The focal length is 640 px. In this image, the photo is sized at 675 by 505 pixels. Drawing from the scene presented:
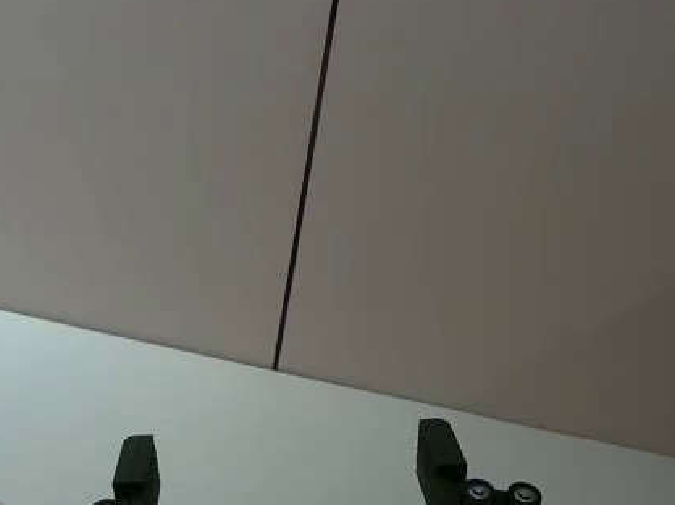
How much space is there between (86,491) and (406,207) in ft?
0.92

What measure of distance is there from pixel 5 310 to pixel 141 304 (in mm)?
127

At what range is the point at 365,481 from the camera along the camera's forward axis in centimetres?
43.0

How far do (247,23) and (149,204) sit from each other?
153mm

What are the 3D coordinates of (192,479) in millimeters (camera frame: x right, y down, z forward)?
(-93, 147, 400)

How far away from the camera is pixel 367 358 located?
50.7 cm

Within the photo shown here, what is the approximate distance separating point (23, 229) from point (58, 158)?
0.243 feet

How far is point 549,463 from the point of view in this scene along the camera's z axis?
480 millimetres

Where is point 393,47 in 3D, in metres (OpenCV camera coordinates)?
(0.035, -0.130, 0.410)

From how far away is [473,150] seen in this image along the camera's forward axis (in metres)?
0.43

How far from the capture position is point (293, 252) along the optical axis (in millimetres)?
479

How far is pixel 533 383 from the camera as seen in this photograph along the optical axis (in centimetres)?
49.8

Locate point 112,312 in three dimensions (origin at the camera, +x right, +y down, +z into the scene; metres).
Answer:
(-0.189, 0.050, 0.517)

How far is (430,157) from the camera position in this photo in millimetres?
435

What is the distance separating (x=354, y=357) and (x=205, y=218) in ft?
0.52

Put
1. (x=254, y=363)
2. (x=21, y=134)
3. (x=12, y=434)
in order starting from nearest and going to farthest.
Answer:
(x=12, y=434) → (x=21, y=134) → (x=254, y=363)

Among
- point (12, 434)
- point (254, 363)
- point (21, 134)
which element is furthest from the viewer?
point (254, 363)

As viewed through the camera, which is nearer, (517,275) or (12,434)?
(12,434)

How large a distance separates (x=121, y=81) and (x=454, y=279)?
27.6 centimetres

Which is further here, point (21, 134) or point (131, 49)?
point (21, 134)

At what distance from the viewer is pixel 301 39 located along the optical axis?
0.41 metres

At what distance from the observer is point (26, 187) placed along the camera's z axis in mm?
478

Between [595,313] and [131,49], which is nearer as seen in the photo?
[131,49]
